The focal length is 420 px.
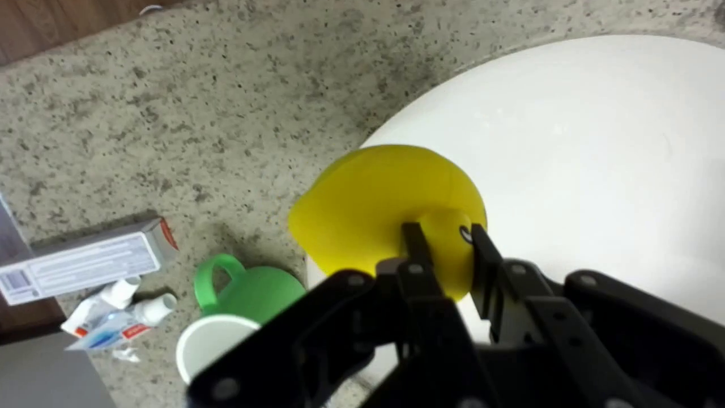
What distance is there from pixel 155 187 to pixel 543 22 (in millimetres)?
314

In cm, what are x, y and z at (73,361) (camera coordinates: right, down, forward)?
(-81.5, 43.8, 116.0)

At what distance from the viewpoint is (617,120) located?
313 millimetres

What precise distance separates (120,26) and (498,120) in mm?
282

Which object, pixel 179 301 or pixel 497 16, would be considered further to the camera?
pixel 179 301

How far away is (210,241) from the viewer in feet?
1.135

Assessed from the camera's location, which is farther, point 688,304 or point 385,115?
point 688,304

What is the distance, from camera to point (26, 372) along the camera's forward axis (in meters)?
1.186

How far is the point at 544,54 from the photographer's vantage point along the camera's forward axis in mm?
292

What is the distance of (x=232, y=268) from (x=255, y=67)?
15.2 centimetres

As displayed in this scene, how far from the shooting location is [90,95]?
0.313 metres

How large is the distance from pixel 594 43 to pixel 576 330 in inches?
10.37

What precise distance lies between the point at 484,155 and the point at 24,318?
1833mm

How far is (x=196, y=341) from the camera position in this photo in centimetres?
27.6

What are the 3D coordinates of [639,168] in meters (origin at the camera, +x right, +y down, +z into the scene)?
(0.218, -0.029, 0.331)

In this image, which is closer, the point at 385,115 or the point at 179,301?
the point at 385,115

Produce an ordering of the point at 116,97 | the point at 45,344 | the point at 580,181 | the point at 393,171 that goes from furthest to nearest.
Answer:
1. the point at 45,344
2. the point at 580,181
3. the point at 116,97
4. the point at 393,171

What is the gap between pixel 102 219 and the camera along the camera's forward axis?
0.346 meters

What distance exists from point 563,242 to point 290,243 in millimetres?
237

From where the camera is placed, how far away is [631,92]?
0.302m

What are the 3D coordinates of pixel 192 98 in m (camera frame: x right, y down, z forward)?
(-0.129, -0.079, 0.309)

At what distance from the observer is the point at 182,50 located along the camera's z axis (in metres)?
0.299

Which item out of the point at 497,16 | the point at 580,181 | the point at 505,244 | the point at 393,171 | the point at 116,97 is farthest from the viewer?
the point at 505,244
